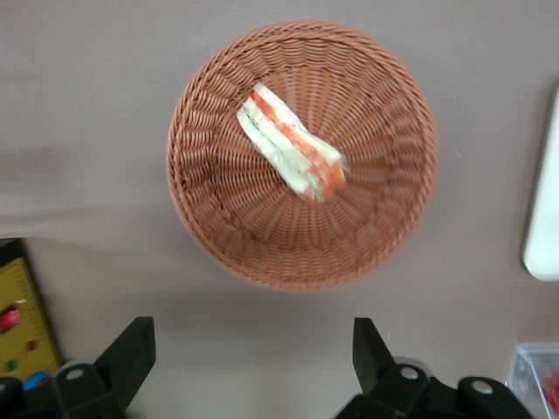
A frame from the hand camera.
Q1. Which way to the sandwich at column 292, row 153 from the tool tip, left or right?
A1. It's right for the sandwich at column 292, row 153.

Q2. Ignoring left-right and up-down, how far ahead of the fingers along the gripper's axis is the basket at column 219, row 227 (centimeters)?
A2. Around 25.2 cm forward.

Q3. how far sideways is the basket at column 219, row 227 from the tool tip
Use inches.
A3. Estimate: 2.4 in left.

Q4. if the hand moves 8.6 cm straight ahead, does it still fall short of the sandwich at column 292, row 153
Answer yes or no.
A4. Yes.

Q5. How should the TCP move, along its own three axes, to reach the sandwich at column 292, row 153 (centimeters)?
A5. The gripper should go 2.3 cm right, 8.3 cm up and 18.6 cm forward.

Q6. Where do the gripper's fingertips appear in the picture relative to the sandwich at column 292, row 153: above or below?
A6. In the picture, the gripper's fingertips are below the sandwich at column 292, row 153.

